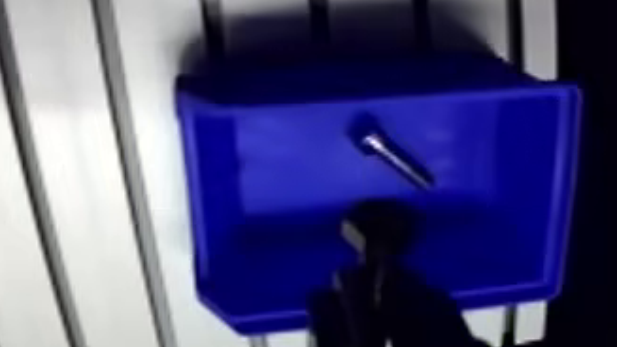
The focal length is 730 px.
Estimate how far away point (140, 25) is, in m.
0.33
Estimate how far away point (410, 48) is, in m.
0.34
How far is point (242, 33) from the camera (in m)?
0.33
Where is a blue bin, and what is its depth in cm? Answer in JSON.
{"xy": [483, 121], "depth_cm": 35.7}
